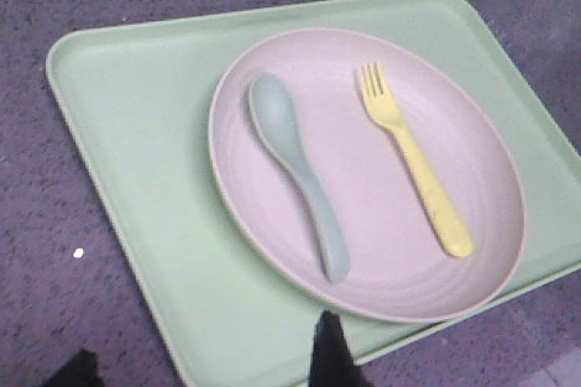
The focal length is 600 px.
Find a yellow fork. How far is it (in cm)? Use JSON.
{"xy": [449, 226], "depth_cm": 41.9}
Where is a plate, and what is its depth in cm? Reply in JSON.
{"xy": [402, 281], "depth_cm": 39.8}
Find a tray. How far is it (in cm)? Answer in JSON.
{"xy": [134, 87], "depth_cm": 40.5}
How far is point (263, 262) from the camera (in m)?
0.375
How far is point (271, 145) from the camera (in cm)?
40.1
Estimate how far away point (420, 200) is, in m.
0.433
